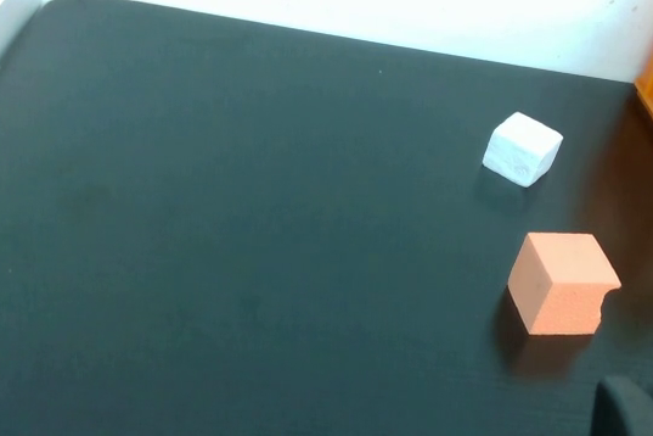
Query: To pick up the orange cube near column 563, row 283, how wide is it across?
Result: Probably around 5.8 cm.
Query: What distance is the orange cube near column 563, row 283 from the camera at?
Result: Roughly 34.7 cm.
